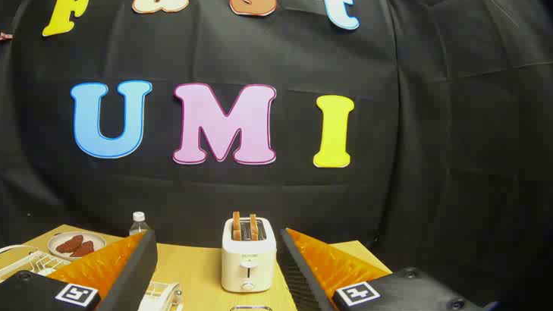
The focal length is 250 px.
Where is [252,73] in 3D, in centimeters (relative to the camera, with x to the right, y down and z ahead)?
(-7.4, -32.7, 81.9)

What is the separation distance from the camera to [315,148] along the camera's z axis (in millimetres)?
894

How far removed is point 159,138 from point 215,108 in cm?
22.0

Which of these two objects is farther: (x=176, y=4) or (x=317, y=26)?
(x=317, y=26)

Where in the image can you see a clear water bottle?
[139, 223]

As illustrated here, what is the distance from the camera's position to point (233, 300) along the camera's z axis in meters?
0.493

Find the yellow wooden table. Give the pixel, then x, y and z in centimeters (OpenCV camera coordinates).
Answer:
(201,285), at (-16.9, 39.0, 53.7)

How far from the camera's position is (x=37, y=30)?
21.91 inches

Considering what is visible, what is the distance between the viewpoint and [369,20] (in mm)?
929

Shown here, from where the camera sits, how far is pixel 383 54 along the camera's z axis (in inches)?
37.58

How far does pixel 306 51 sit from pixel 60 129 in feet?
3.284

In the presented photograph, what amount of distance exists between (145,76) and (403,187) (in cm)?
114.9

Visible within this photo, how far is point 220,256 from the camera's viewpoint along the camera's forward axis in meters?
0.705

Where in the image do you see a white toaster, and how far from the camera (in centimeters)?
[249,262], 48.7 centimeters

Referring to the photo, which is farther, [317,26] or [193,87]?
[317,26]

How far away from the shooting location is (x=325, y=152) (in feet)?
2.973

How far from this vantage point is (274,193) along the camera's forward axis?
2.853 feet

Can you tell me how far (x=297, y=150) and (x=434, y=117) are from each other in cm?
63.0

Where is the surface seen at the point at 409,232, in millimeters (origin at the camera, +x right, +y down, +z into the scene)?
(609, 394, 943)
